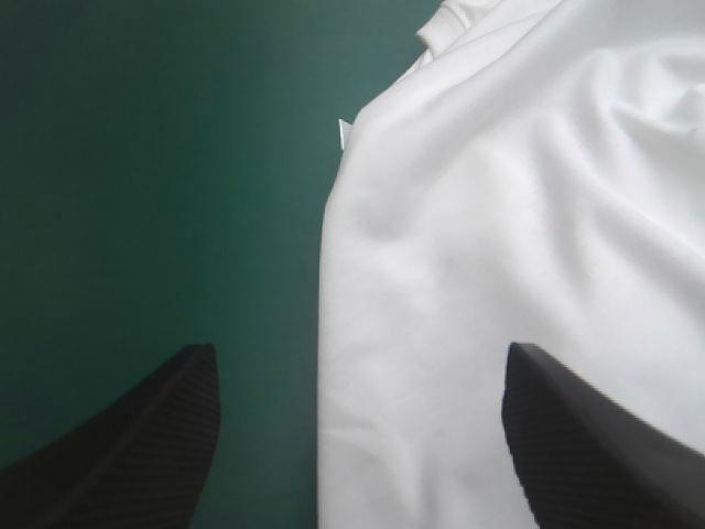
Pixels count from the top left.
<question>Which is closer to the camera if you compare the spot at 248,24 and the spot at 165,238?</question>
<answer>Between the spot at 248,24 and the spot at 165,238, the one more in the foreground is the spot at 165,238.</answer>
<question>Which object, the spot at 90,273 or the spot at 110,476, has more distance to the camera?</question>
<answer>Between the spot at 90,273 and the spot at 110,476, the object deeper in the scene is the spot at 90,273.</answer>
<question>What depth would a depth sensor at the camera report for the spot at 451,359?</question>
<answer>The z-distance from the camera to the spot at 451,359 is 21.6 centimeters.</answer>
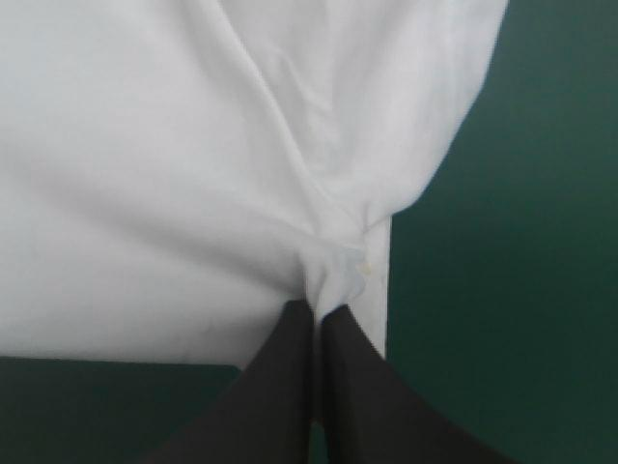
<question>Which is closer to the camera if you compare the spot at 286,376 and the spot at 517,63?</question>
<answer>Between the spot at 286,376 and the spot at 517,63, the one more in the foreground is the spot at 286,376.</answer>
<question>Which object, the spot at 181,444 or the spot at 576,133, has more distance to the camera?</question>
<answer>Between the spot at 181,444 and the spot at 576,133, the object deeper in the scene is the spot at 576,133.</answer>
<question>What depth would a depth sensor at the camera report for the spot at 505,78?</question>
<answer>The z-distance from the camera to the spot at 505,78 is 16.3 centimeters.</answer>
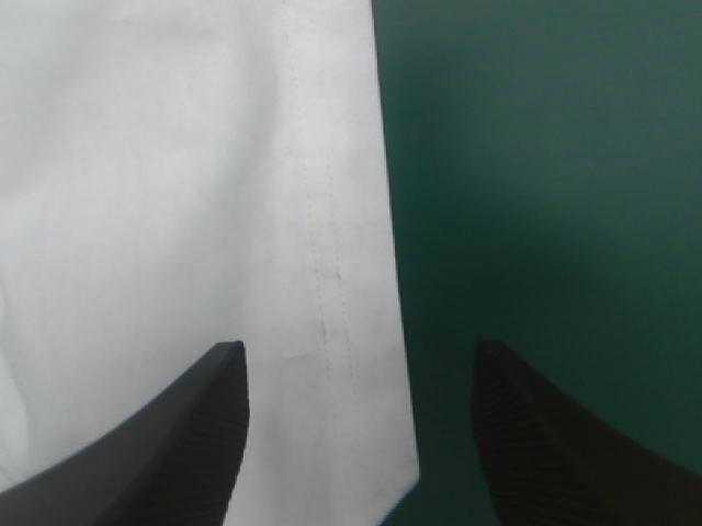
<question>What depth would a depth sensor at the camera report for the spot at 24,437?</question>
<answer>The z-distance from the camera to the spot at 24,437 is 17.9 centimeters.</answer>
